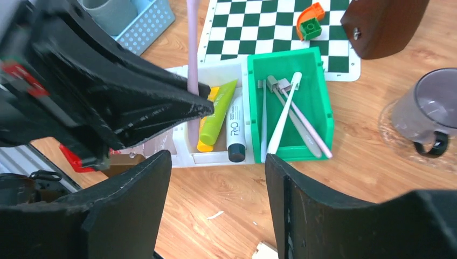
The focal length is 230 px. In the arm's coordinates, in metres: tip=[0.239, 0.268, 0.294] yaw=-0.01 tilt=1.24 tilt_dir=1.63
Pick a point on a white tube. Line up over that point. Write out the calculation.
White tube: at (235, 127)
Spot straight below the gripper: (257, 192)
Offset right in the image ≈ -0.025 m
Offset up in the image ≈ 0.100 m
Image right, in the arm's axes = (cos(yaw), sin(yaw)) = (cos(-0.01), sin(-0.01)) = (1.000, -0.010)
Image up, in the arm's axes = (-sin(yaw), cos(yaw)) = (0.010, 1.000)
Move = offset right × image right + offset up × image up = -0.025 × (1.000, -0.010) + 0.100 × (0.010, 1.000) = (-0.024, 0.100) m
New position = tip + move = (0.239, 0.268) + (-0.024, 0.100) = (0.215, 0.368) m
Length of the move = √((-0.024)² + 0.100²) = 0.103 m
Already lined up (within 0.02 m)? 0.103 ≥ 0.02, so no
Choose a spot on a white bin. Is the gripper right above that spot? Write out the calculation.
White bin: at (180, 148)
Spot straight below the gripper: (257, 192)
Offset right in the image ≈ -0.121 m
Offset up in the image ≈ 0.069 m
Image right, in the arm's axes = (cos(yaw), sin(yaw)) = (cos(-0.01), sin(-0.01)) = (1.000, -0.010)
Image up, in the arm's axes = (-sin(yaw), cos(yaw)) = (0.010, 1.000)
Move = offset right × image right + offset up × image up = -0.121 × (1.000, -0.010) + 0.069 × (0.010, 1.000) = (-0.120, 0.070) m
New position = tip + move = (0.239, 0.268) + (-0.120, 0.070) = (0.119, 0.338) m
Length of the move = √((-0.120)² + 0.070²) = 0.139 m
Lined up (within 0.02 m)? 0.139 ≥ 0.02, so no
